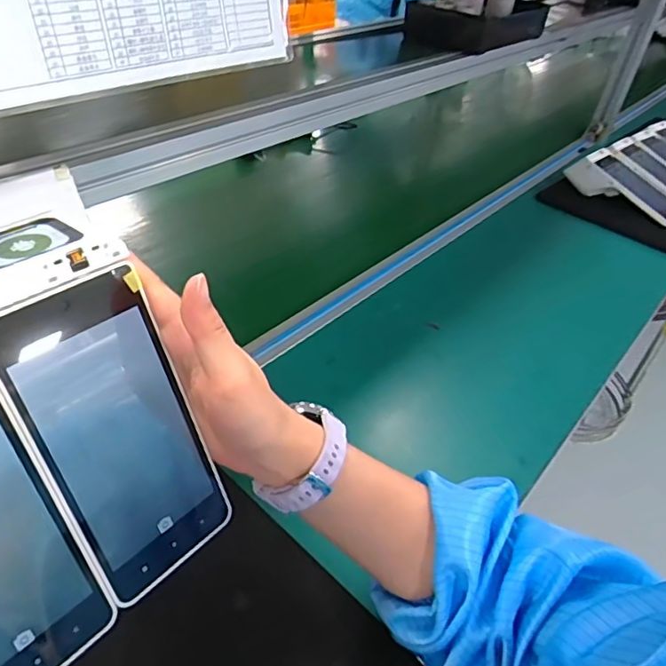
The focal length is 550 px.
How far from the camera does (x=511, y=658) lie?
0.328m

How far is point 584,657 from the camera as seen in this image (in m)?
0.288

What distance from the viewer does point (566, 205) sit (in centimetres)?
102.3

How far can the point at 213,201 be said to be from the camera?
1121 mm

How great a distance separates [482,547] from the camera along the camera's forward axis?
33.4 centimetres

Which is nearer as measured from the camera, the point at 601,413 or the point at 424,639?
the point at 424,639

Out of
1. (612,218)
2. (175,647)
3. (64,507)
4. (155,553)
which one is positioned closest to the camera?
(64,507)

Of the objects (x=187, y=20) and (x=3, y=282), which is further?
(x=187, y=20)

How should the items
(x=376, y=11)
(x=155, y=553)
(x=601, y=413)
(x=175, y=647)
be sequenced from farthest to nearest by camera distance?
1. (x=376, y=11)
2. (x=601, y=413)
3. (x=175, y=647)
4. (x=155, y=553)

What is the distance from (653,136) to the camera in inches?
47.95

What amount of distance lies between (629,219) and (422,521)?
88.0 cm

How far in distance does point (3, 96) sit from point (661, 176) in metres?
1.155

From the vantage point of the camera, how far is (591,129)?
1.357 m

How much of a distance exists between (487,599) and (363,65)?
6.327 feet

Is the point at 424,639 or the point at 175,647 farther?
the point at 175,647

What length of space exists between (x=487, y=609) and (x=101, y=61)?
1.364 feet

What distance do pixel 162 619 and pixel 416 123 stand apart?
1.554 meters

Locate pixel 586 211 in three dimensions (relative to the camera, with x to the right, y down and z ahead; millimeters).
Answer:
(460, -221, 1013)

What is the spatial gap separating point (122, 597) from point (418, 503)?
17.5cm

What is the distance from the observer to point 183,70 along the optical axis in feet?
1.289

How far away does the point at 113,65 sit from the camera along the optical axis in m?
0.354

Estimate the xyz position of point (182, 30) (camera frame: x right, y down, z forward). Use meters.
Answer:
(-0.106, -0.213, 0.383)

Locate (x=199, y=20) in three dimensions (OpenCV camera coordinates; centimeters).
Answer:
(-9.6, -22.4, 38.9)
